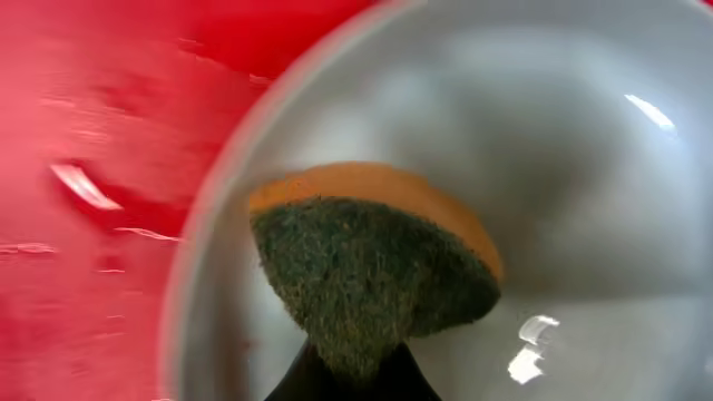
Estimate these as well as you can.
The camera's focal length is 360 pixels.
Q: Taking depth into account, what's the distance between the plate at column 547, row 156 and the tray at column 90, row 133? [centimetres]
A: 11.9
Q: Taking depth into account, what's the distance between the spot at column 477, row 75 and the spot at column 103, row 173? [centimetres]
A: 9.8
Q: Taking depth into account, what's the distance between the spot at column 421, row 279 and the spot at column 519, row 137? [centimetres]
A: 5.4
Q: Taking depth into account, what's the distance between the spot at column 517, row 333 and the spot at column 88, row 285? [centimetres]
A: 11.9
Q: What's the z-distance of the spot at column 88, row 285 from the camera? [centimetres]
A: 8.8
Q: How far is the plate at column 547, row 156 from where the picture was taken? [centimetres]
A: 10.3
Q: Order the spot at column 103, row 173 and the spot at column 517, row 333 by distance to the camera: which is closest?
A: spot at column 103, row 173
